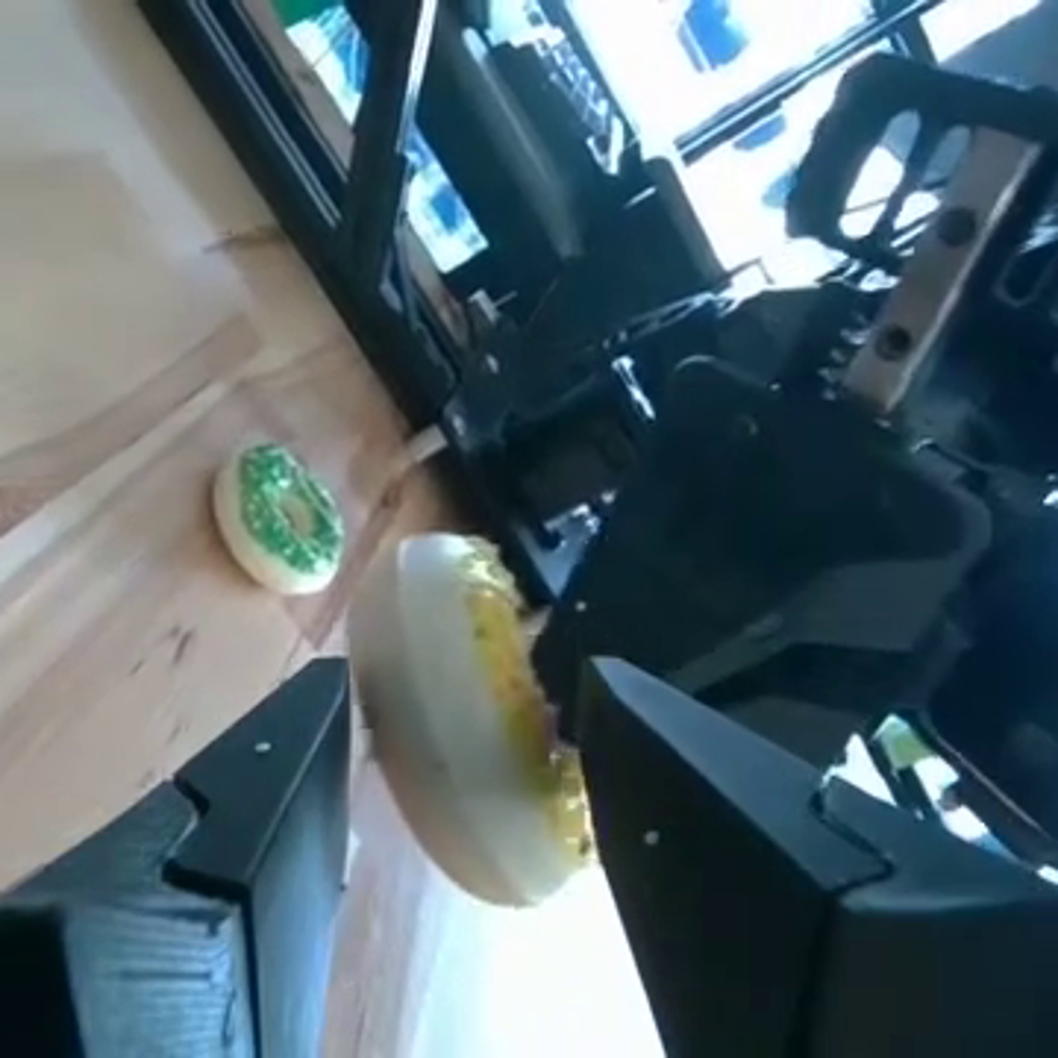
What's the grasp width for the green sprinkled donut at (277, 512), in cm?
5
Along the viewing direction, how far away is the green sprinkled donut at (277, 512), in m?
0.29
